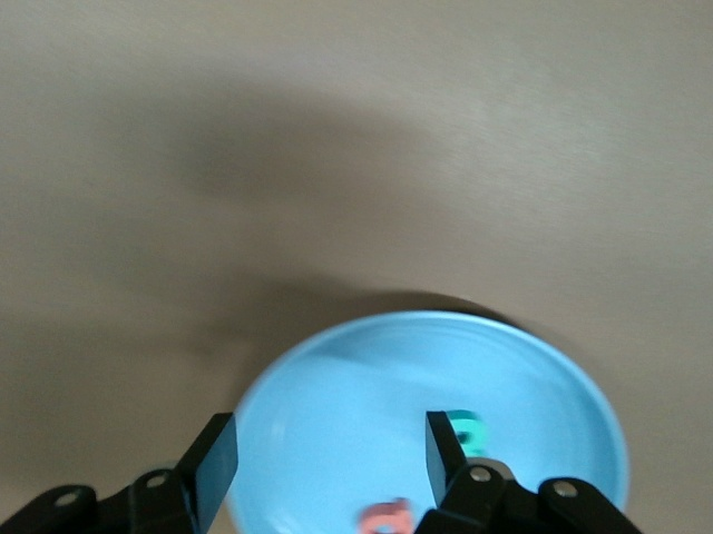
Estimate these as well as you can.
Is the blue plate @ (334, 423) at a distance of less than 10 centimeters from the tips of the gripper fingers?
Yes.

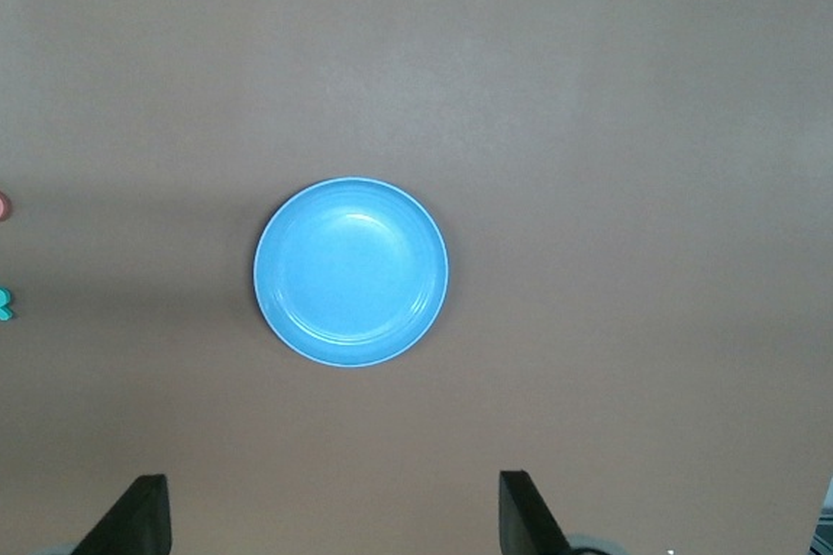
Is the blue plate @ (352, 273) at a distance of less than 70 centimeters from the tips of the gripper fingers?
Yes.

